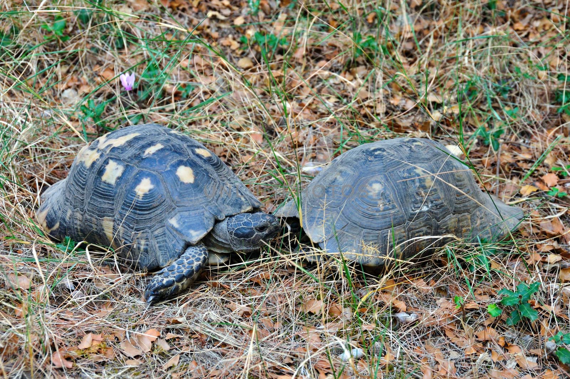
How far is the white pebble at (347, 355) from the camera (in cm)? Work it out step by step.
Endpoints: (339, 358), (363, 351)
Actual span ~ 15.3 cm
Apparent span = sqrt((363 - 339)**2 + (358 - 351)**2) = 25 px
Focal length ~ 470 px
Distance = focal length * actual span / apparent span = 470 * 15.3 / 25 = 287.6 cm
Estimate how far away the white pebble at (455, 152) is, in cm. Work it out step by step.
Endpoints: (447, 144), (459, 157)
Actual span ~ 17.8 cm
Apparent span = sqrt((459 - 447)**2 + (157 - 144)**2) = 18 px
Distance = focal length * actual span / apparent span = 470 * 17.8 / 18 = 464.8 cm
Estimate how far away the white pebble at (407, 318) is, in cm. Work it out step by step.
Endpoints: (395, 315), (418, 317)
Actual span ~ 16.3 cm
Apparent span = sqrt((418 - 395)**2 + (317 - 315)**2) = 23 px
Distance = focal length * actual span / apparent span = 470 * 16.3 / 23 = 333.1 cm
